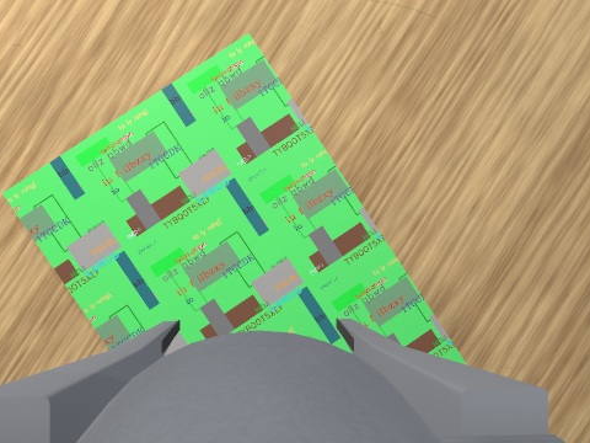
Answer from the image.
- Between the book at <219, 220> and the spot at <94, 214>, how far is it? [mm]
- Roughly 70mm.
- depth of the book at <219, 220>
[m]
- The camera is 0.18m from the book at <219, 220>.
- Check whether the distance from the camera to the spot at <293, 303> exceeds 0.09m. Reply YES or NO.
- YES
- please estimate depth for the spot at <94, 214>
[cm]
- 17cm.
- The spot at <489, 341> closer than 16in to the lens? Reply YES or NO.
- YES
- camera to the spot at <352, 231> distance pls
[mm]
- I'd estimate 189mm.
